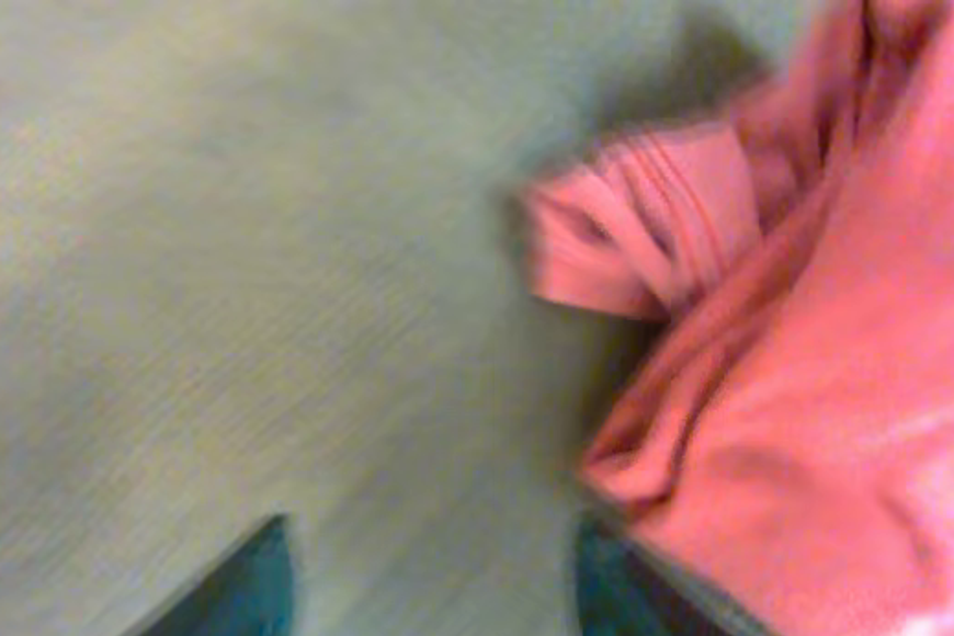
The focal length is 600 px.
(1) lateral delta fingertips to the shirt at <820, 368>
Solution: right: 106 mm
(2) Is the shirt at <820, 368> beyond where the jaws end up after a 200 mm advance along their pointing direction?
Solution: no
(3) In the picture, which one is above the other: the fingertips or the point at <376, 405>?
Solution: the point at <376, 405>
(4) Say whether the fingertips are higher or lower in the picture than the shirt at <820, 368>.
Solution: lower
